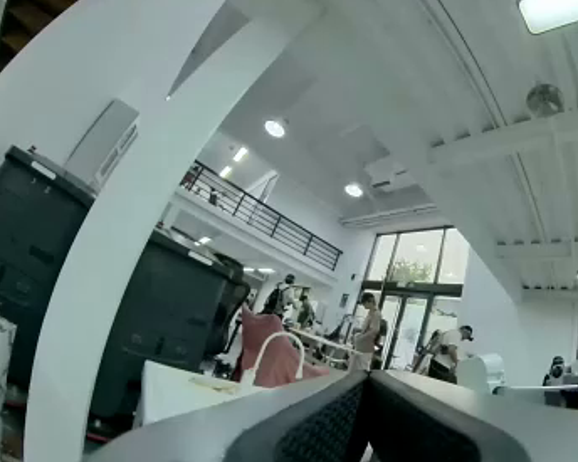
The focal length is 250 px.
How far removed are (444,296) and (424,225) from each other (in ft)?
7.173

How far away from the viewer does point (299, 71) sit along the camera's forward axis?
462.3 cm

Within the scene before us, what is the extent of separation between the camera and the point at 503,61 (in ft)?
3.233

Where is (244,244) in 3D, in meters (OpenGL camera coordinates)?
(-1.134, -0.335, -6.600)

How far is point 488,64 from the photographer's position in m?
1.064

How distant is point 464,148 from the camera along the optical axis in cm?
160.1

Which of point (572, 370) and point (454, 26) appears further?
point (454, 26)

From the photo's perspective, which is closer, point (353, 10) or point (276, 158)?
point (353, 10)

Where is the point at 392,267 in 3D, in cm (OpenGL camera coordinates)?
(284.9, -103.5, -660.2)

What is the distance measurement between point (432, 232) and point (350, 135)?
339.7cm

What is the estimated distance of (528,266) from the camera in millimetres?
2616

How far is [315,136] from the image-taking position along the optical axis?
6079mm

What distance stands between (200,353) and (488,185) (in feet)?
8.548

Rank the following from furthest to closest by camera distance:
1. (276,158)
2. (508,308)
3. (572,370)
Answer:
1. (276,158)
2. (508,308)
3. (572,370)

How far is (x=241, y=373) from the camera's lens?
5.639 ft

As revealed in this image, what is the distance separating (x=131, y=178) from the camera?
0.857 metres

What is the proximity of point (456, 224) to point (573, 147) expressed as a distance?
4.548ft

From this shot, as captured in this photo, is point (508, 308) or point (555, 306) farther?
point (508, 308)

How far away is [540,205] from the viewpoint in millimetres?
1673

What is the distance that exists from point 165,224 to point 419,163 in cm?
533.0

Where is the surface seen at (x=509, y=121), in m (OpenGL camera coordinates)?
(1.476, 0.817, -1.266)

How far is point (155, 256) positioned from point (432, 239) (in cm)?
649.9

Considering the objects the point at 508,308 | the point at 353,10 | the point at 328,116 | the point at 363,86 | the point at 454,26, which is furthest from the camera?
the point at 328,116
